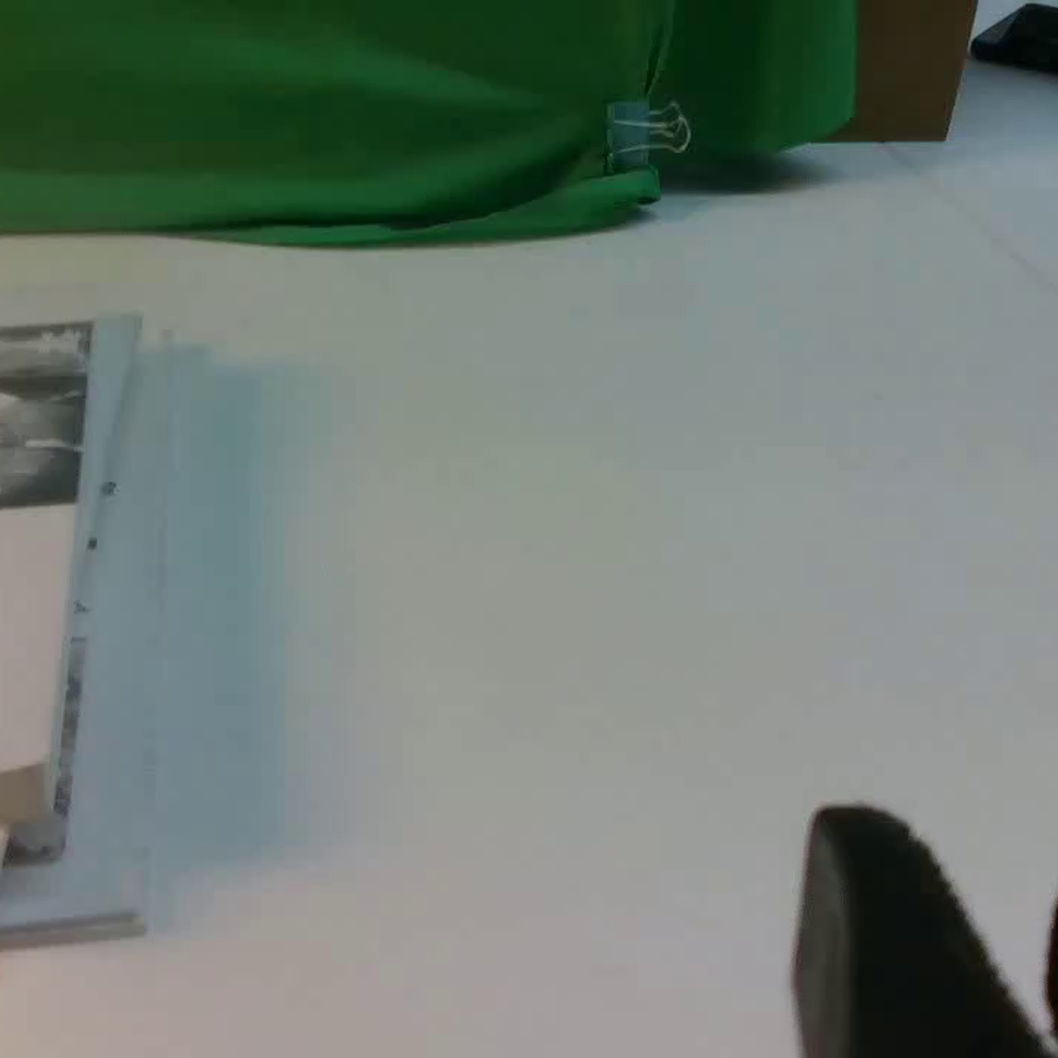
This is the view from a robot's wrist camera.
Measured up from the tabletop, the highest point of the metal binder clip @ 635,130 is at 45 mm.
